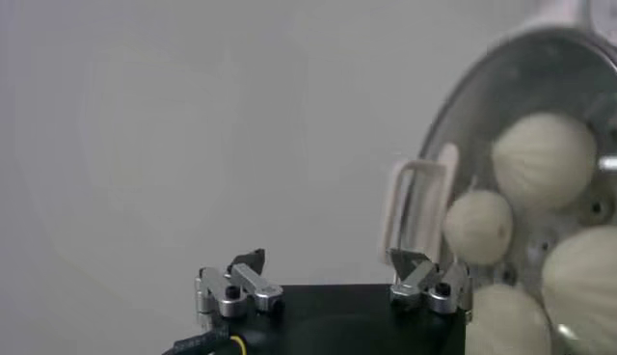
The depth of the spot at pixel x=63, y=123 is 58.0 cm.
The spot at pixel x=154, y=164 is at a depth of 57.2 cm.
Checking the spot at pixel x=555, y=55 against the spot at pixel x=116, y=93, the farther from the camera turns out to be the spot at pixel x=116, y=93.
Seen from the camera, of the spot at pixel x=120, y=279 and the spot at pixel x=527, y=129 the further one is the spot at pixel x=120, y=279.
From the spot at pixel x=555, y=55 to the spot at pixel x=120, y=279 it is 69.3 cm.
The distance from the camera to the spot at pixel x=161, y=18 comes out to 56.9 cm.
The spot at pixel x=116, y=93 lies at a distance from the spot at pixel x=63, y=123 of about 11.7 cm.
